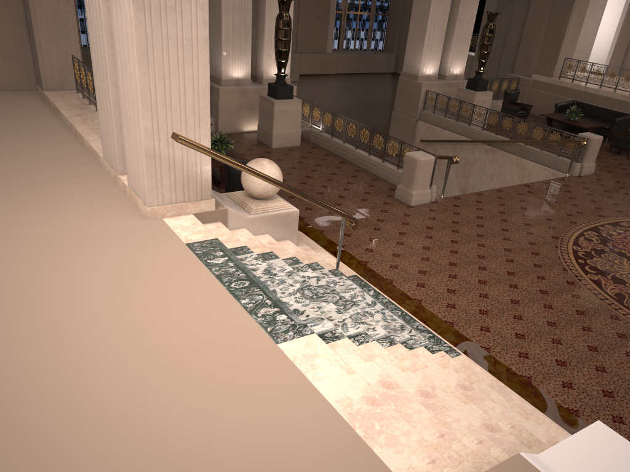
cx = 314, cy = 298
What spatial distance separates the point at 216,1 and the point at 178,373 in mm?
10288

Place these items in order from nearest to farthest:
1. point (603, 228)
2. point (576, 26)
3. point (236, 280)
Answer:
point (236, 280) → point (603, 228) → point (576, 26)

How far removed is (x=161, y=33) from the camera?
4816 mm

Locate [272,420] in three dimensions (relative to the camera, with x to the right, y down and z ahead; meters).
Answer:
(-0.26, 0.73, 3.26)

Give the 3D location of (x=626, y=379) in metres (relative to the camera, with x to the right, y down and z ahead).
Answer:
(3.18, 0.83, 5.53)

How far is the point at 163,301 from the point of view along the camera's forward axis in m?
4.28

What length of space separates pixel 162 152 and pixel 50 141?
3.19m

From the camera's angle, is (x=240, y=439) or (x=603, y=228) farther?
(x=603, y=228)

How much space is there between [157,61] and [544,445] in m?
4.59

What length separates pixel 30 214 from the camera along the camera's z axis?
544 cm

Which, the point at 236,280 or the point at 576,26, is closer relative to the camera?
the point at 236,280

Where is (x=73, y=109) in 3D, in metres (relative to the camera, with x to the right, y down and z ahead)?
(-3.85, -3.02, 8.64)

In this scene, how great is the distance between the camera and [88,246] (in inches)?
196

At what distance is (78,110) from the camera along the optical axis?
8567 mm

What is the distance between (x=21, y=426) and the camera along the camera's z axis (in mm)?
3055

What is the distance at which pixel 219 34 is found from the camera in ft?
37.7

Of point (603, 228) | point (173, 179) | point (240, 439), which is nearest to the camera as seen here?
point (240, 439)

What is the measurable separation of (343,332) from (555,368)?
8.19ft

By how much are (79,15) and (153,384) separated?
54.6ft

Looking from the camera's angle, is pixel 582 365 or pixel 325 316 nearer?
pixel 325 316

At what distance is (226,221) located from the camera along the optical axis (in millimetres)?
6070

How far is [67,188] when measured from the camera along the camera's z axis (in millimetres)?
6115

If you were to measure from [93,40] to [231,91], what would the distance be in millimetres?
6194
